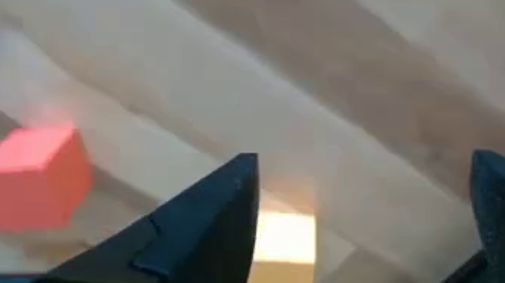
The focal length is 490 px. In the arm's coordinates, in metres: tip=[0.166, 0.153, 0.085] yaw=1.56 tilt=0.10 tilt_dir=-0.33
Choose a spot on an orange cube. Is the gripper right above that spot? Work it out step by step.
Orange cube: at (281, 258)
Going straight down, the gripper lands at: (358, 25)
Error right in the image ≈ -0.031 m
Error up in the image ≈ -0.094 m
Image right, in the arm's axes = (cos(yaw), sin(yaw)) = (cos(1.56), sin(1.56)) = (0.011, 1.000)
Image up, in the arm's axes = (-sin(yaw), cos(yaw)) = (-1.000, 0.011)
Move = error right · image right + error up · image up = -0.031 · (0.011, 1.000) + (-0.094) · (-1.000, 0.011) = (0.094, -0.032) m
Goal = tip + move = (0.166, 0.153) + (0.094, -0.032) = (0.260, 0.121) m
Length of the move = √(0.094² + (-0.032)²) = 0.099 m
Lined up (within 0.02 m)? 0.099 ≥ 0.02, so no
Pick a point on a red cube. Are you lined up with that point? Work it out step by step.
Red cube: at (32, 174)
Going straight down, the gripper lands at: (358, 25)
Error right in the image ≈ -0.125 m
Error up in the image ≈ -0.048 m
Image right, in the arm's axes = (cos(yaw), sin(yaw)) = (cos(1.56), sin(1.56)) = (0.011, 1.000)
Image up, in the arm's axes = (-sin(yaw), cos(yaw)) = (-1.000, 0.011)
Move = error right · image right + error up · image up = -0.125 · (0.011, 1.000) + (-0.048) · (-1.000, 0.011) = (0.047, -0.126) m
Goal = tip + move = (0.166, 0.153) + (0.047, -0.126) = (0.213, 0.027) m
Length of the move = √(0.047² + (-0.126)²) = 0.134 m
Lined up (within 0.02 m)? 0.134 ≥ 0.02, so no
